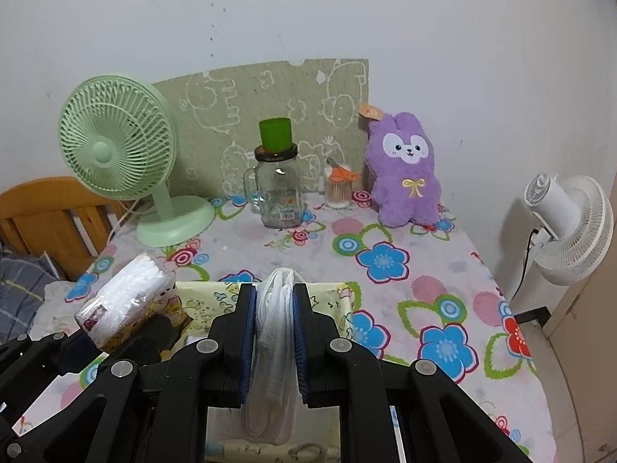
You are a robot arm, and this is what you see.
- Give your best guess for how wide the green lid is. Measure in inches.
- Approx. 1.9 in
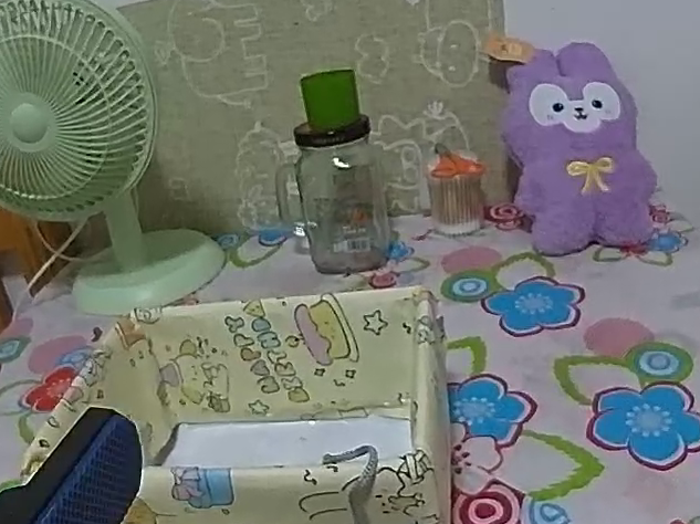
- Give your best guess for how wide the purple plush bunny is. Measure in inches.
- Approx. 4.6 in
